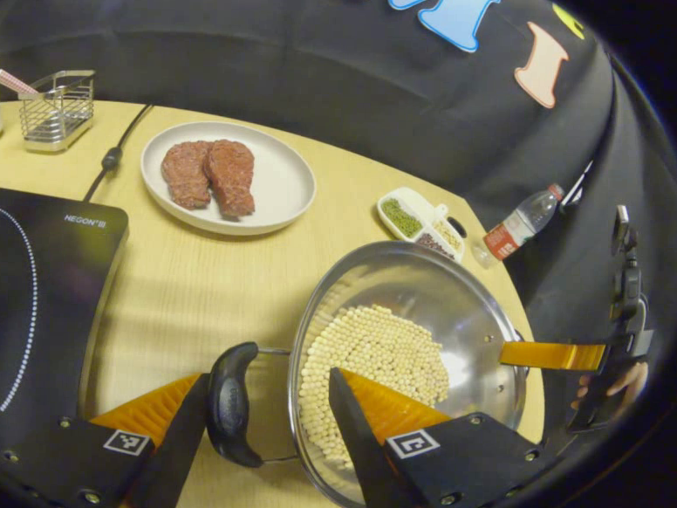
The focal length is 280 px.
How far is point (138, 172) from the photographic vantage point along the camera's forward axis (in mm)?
252

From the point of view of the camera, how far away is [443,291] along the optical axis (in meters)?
0.299

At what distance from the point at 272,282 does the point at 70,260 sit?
7.09 inches

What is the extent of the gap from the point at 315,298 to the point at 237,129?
1.093 ft

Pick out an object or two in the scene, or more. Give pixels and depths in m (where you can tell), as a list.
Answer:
- wire basket [57, 111]
- steel pot [412, 284]: 0.291 m

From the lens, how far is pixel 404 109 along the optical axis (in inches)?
20.11

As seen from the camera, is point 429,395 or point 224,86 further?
point 224,86

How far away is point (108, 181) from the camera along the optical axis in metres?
0.222

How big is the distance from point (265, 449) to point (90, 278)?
188mm

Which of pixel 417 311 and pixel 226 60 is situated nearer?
pixel 417 311

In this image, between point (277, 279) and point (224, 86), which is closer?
point (277, 279)

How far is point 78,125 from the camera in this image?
0.211 metres

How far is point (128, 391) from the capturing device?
0.130 metres

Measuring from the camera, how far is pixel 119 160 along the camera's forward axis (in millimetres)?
225

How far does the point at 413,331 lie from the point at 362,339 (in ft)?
0.232

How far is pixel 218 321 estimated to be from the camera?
0.206m

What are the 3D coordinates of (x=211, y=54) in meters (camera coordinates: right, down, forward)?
(-0.188, -0.391, 0.321)

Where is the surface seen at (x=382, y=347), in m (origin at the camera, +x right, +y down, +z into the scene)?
(0.047, 0.103, 0.259)
